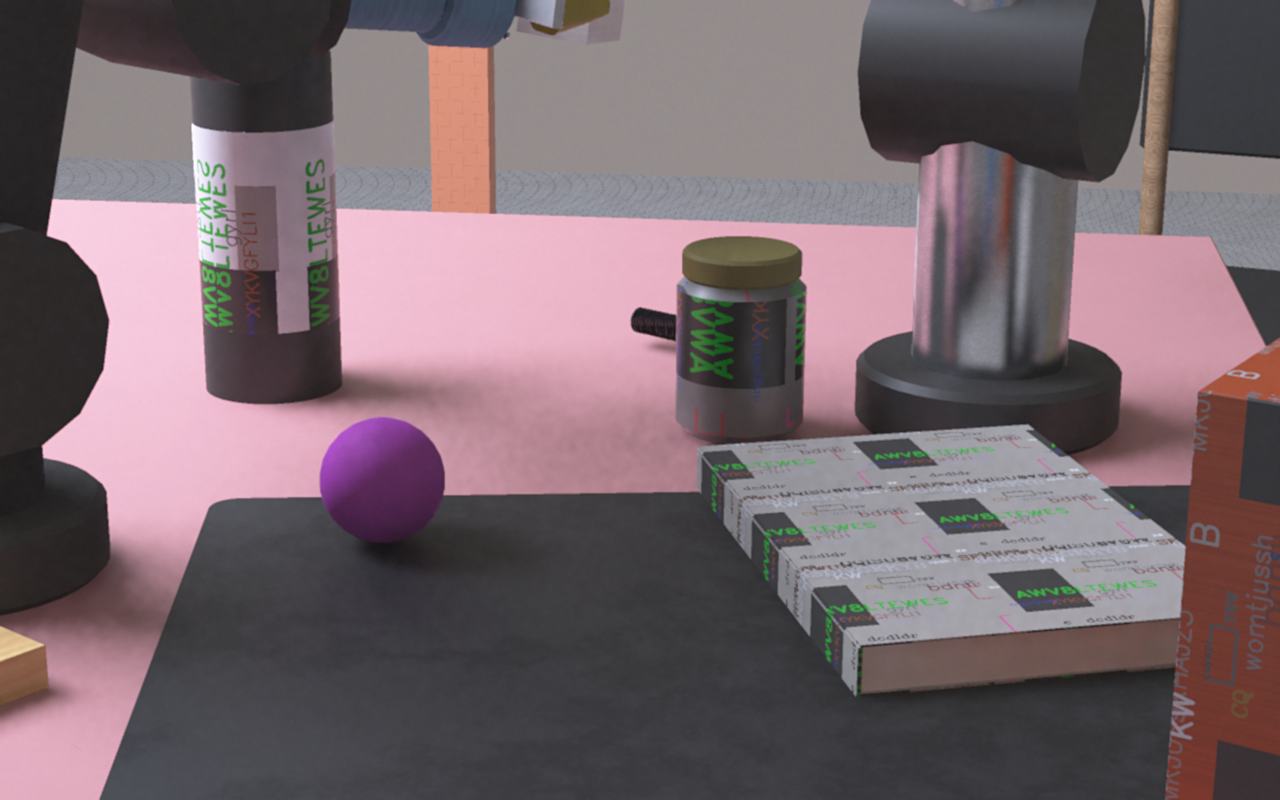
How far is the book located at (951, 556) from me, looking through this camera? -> About 95.5 cm
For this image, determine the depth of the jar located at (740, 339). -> About 115.2 cm
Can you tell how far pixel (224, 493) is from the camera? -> About 109.8 cm
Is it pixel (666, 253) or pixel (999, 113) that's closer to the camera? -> Pixel (999, 113)
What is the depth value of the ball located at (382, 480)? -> About 99.7 cm
